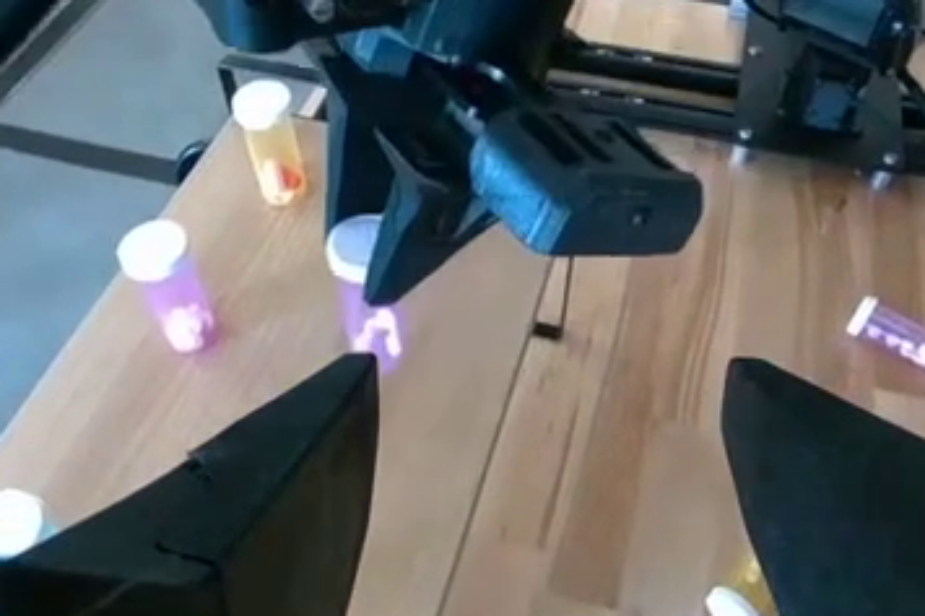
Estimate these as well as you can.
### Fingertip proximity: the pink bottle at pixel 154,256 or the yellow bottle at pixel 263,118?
the pink bottle

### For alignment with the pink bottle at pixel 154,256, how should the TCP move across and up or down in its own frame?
14.4 cm to the left and 5.9 cm down

